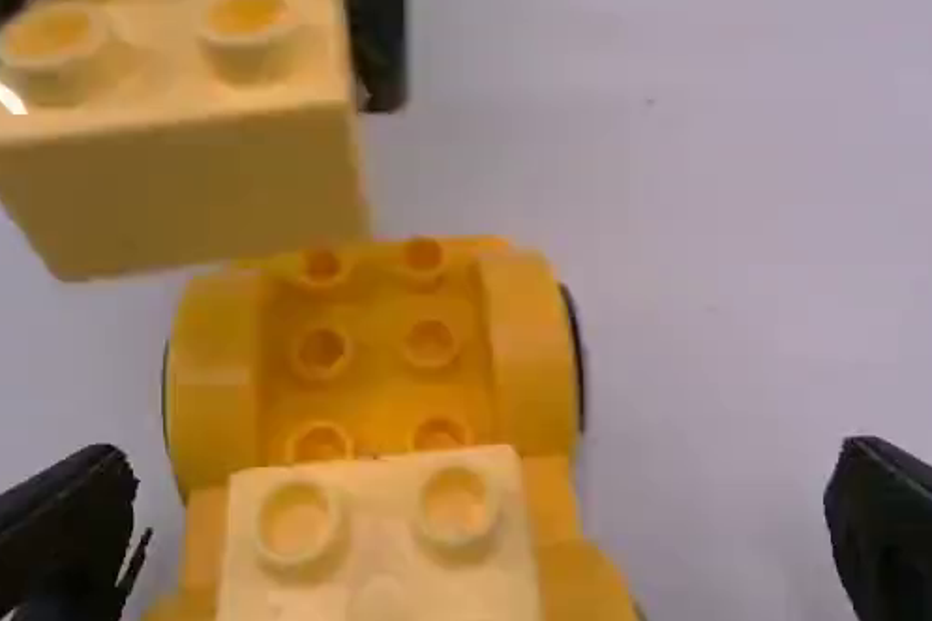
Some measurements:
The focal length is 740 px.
the pale-yellow studded block at (400, 552) less than 5 centimeters from the end effector fingertips
yes
